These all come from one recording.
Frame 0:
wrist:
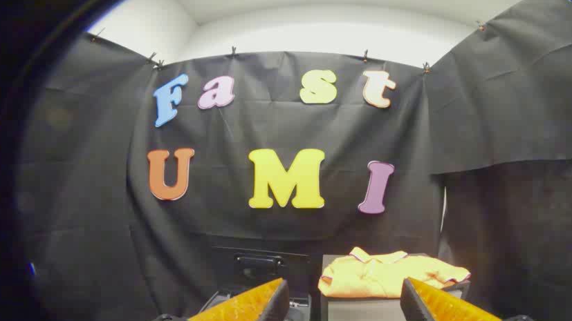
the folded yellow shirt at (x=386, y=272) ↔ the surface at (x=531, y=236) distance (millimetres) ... 525
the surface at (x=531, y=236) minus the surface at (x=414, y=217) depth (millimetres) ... -591
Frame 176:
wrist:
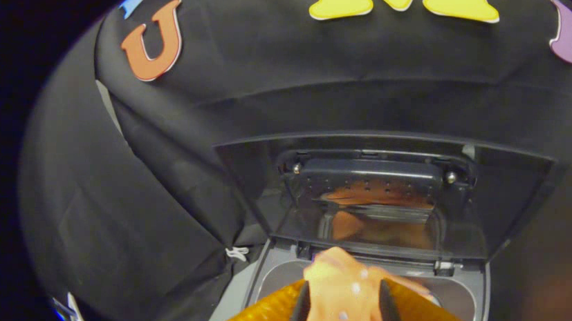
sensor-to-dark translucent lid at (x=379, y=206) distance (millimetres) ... 199
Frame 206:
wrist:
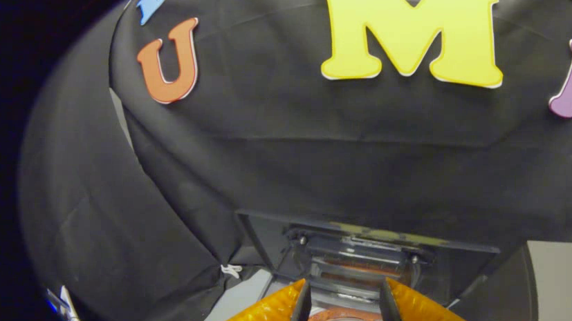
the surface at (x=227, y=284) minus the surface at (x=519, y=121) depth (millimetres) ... 873
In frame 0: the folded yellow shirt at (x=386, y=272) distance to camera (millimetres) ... 438
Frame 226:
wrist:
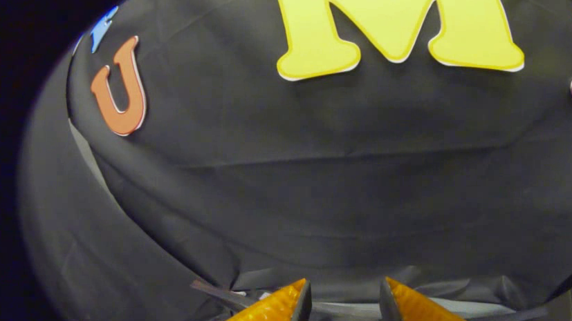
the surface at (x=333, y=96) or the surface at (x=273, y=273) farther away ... surface at (x=273, y=273)
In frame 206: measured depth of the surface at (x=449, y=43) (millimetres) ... 271
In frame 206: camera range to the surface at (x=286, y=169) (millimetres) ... 656
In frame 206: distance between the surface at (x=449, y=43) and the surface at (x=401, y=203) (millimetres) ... 517
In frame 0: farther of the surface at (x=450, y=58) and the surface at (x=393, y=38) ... surface at (x=393, y=38)
